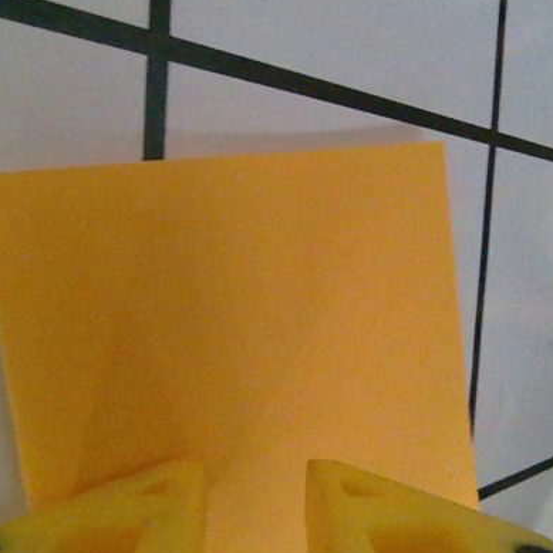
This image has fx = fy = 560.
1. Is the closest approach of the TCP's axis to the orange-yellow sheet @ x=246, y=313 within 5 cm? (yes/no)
yes
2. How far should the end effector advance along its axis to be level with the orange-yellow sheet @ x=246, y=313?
about 0.7 in
